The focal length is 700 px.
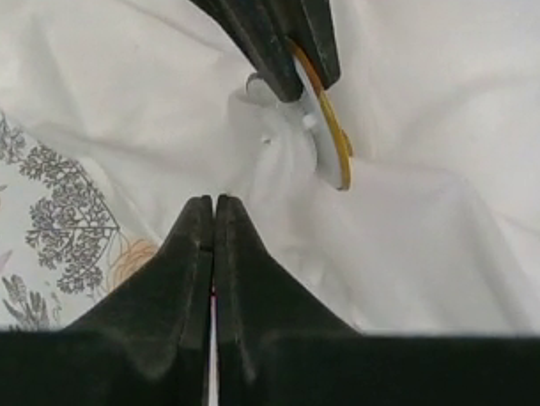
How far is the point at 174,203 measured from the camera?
0.288m

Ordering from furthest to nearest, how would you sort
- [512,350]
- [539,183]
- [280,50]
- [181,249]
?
[539,183] → [280,50] → [181,249] → [512,350]

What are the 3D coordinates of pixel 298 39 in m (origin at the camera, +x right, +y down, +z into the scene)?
(0.007, -0.040, 0.167)

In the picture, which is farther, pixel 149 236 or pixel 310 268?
pixel 149 236

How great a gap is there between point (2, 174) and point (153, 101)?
87 mm

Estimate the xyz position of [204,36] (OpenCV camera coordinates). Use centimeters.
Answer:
(-2.8, -7.1, 29.1)

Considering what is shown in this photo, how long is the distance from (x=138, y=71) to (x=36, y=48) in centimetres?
5.6

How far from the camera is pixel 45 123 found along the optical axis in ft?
1.024

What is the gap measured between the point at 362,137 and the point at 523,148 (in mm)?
58

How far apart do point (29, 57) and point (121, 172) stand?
74 mm

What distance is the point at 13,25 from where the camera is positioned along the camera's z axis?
1.035ft

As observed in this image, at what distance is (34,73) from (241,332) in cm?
26.6

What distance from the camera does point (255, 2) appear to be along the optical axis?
0.487ft

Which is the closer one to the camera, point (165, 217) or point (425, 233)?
point (425, 233)

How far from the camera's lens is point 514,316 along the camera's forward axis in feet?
0.829

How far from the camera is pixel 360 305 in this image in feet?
0.856

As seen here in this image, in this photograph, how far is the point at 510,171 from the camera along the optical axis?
260mm

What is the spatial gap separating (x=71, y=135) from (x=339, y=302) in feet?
0.452

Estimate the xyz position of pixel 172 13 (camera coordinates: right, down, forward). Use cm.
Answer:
(-4.2, -8.2, 29.5)

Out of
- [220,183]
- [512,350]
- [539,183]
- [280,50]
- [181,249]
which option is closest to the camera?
[512,350]

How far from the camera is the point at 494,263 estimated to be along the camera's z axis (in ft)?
0.852

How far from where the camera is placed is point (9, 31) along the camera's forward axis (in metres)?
0.316
